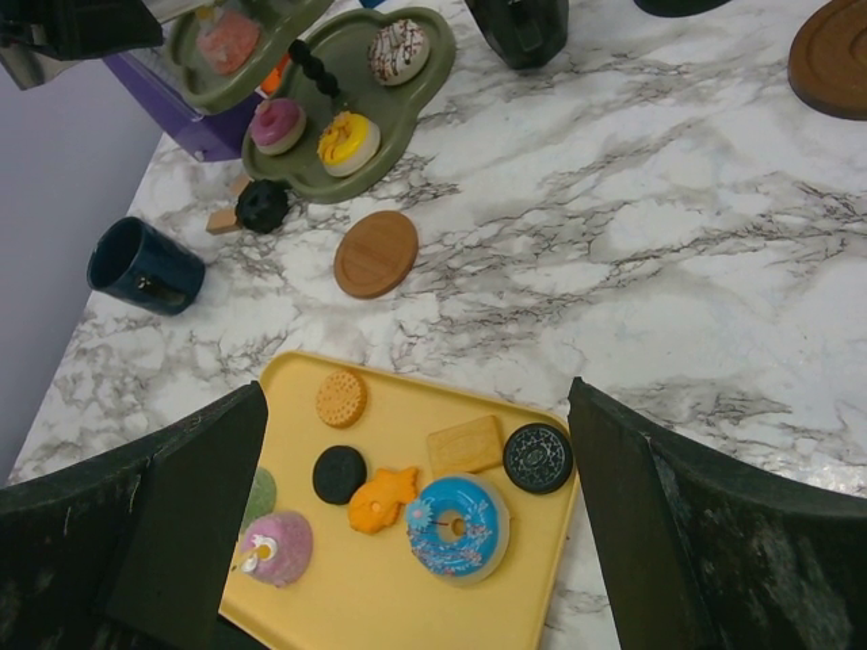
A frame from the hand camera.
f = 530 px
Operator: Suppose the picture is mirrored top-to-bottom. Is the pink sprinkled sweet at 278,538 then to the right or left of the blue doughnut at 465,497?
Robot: Left
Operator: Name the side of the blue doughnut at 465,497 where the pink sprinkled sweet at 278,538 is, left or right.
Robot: Left
